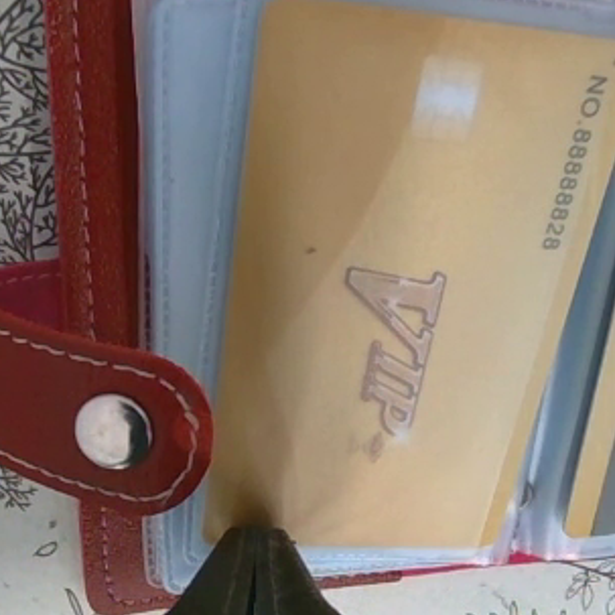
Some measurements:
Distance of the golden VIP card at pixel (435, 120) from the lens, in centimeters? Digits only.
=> 11.7
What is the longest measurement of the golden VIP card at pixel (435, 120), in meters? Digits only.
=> 0.083
